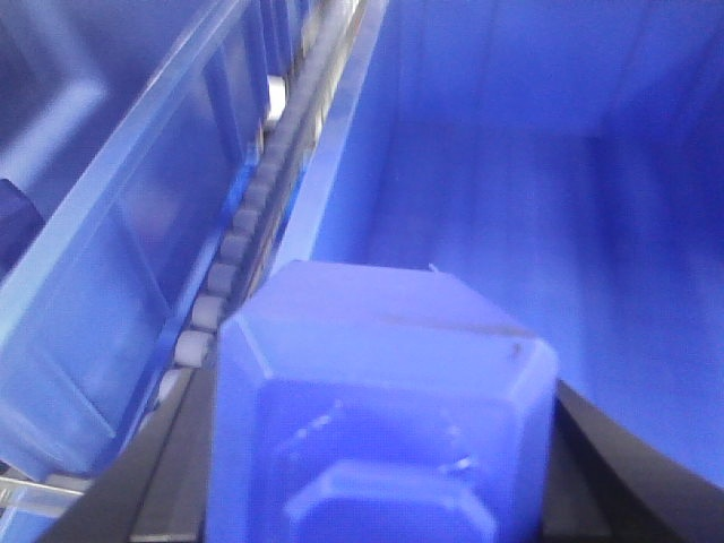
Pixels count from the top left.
Looking at this photo, what's the depth of pixel x=446, y=371 (centimetres)? Return JSON. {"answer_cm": 6.8}
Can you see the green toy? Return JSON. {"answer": false}
Looking at this photo, what's the depth of pixel x=78, y=513 (centimetres)? Return JSON. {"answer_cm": 6.7}
Let me know the depth of the white roller track at x=243, y=238. Answer in centimetres. Return JSON. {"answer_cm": 51.6}
